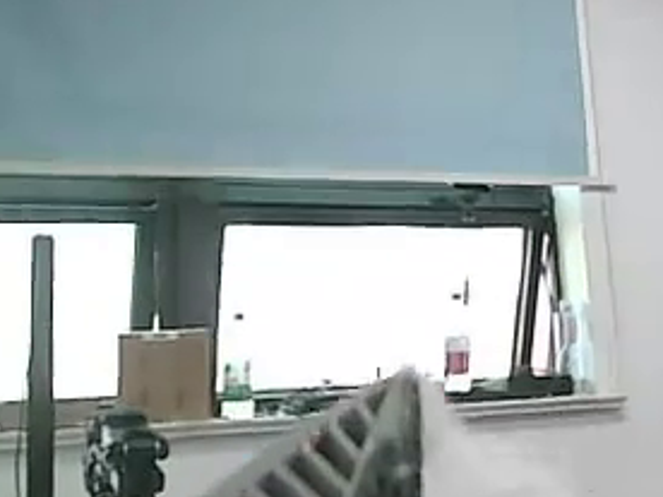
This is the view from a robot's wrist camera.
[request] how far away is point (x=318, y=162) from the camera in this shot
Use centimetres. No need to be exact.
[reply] 192 cm.
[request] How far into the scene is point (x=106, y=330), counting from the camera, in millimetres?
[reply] 1964 mm.
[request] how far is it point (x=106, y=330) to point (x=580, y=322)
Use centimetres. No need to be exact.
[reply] 88 cm.
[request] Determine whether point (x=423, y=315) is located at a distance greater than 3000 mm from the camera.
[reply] No.
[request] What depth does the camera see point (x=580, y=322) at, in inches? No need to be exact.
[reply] 83 in.
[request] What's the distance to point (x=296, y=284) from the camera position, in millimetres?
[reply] 2098 mm.
